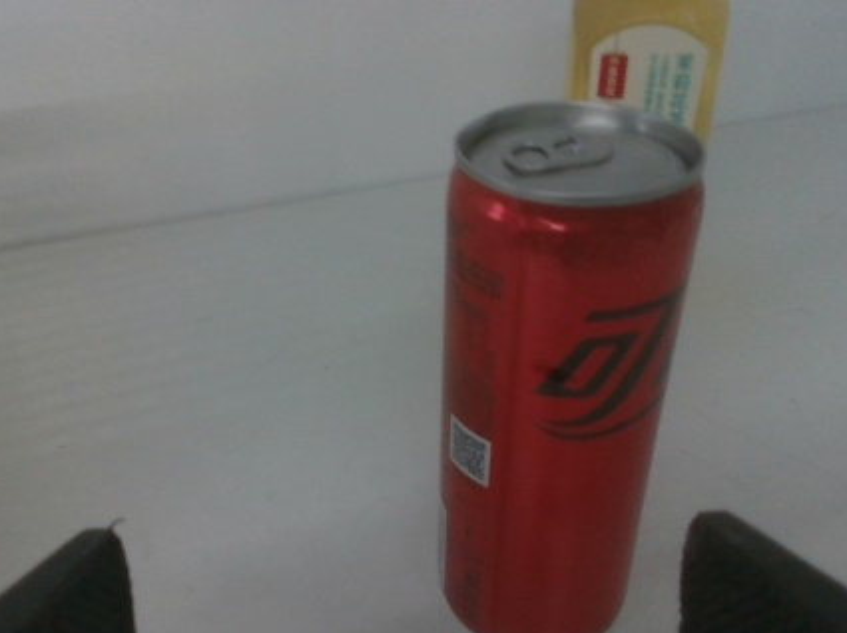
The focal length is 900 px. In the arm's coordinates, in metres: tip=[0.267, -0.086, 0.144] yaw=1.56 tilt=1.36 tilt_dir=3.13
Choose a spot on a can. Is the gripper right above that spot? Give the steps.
Can: at (568, 379)
Going straight down, the gripper lands: below the picture
Offset right in the picture ≈ 0.038 m
Offset up in the picture ≈ 0.077 m
Picture right, in the arm's axes = (cos(yaw), sin(yaw)) = (cos(1.56), sin(1.56)) = (0.011, 1.000)
Picture up, in the arm's axes = (-sin(yaw), cos(yaw)) = (-1.000, 0.011)
Move = offset right × picture right + offset up × picture up = 0.038 × (0.011, 1.000) + 0.077 × (-1.000, 0.011) = (-0.077, 0.039) m
Goal = tip + move = (0.267, -0.086) + (-0.077, 0.039) = (0.190, -0.047) m
Distance to move = √((-0.077)² + 0.039²) = 0.086 m
Lined up (within 0.02 m)? 0.086 ≥ 0.02, so no
